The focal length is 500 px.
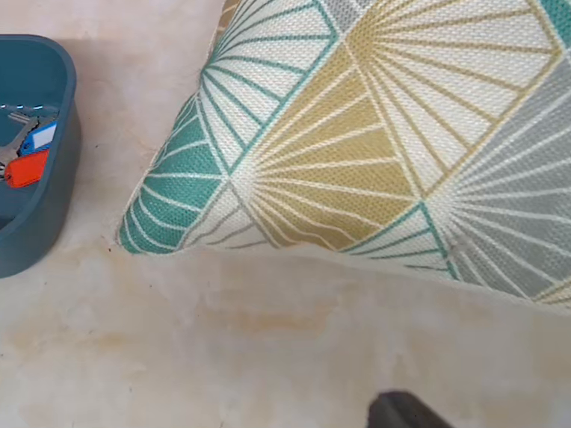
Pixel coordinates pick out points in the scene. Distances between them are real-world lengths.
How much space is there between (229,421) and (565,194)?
184mm

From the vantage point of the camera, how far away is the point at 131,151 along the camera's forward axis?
1.186ft

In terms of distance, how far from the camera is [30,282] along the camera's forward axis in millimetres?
307

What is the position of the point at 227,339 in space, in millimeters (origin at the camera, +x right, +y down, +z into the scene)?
(-36, 68, 308)

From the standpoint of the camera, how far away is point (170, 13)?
43.5cm

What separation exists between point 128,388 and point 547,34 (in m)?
0.254

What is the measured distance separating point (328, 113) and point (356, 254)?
0.229ft

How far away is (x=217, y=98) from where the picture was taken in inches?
9.37

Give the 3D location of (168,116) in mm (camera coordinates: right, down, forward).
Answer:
(-90, -71, 381)

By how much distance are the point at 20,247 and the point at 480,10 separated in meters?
0.261

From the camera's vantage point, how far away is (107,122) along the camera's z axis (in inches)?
14.67

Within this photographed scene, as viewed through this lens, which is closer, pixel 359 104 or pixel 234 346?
pixel 359 104

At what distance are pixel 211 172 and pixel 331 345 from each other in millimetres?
130

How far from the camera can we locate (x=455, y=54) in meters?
0.232

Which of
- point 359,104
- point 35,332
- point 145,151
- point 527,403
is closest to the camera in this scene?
point 359,104

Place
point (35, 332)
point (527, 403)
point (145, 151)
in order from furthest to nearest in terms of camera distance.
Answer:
point (145, 151) → point (527, 403) → point (35, 332)

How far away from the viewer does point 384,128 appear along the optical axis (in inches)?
9.20

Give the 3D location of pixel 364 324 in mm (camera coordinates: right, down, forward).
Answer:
(39, 57, 323)

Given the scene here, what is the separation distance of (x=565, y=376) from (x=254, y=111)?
21.0 cm

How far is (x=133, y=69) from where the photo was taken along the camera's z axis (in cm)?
40.1

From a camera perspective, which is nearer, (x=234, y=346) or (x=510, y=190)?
(x=510, y=190)

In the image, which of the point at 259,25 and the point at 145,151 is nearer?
the point at 259,25

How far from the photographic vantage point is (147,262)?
324mm
